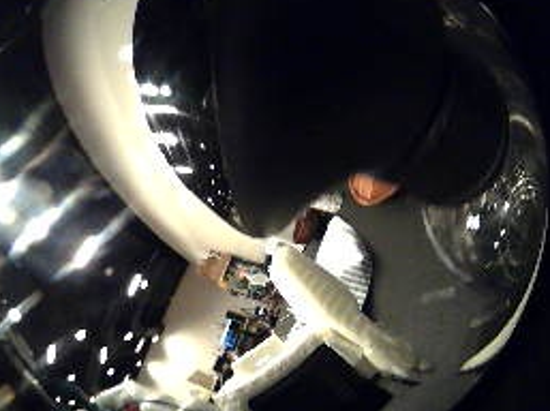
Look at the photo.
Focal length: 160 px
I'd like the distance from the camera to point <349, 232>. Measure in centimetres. ~38.3 cm
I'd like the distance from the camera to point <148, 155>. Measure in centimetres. ~112.0 cm
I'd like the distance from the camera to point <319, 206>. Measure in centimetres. ~53.7 cm
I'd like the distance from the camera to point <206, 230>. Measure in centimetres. ~207.9 cm
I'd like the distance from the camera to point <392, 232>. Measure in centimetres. ~24.6 cm
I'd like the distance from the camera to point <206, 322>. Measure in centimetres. ~461.8 cm
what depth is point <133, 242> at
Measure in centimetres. ~320.3 cm
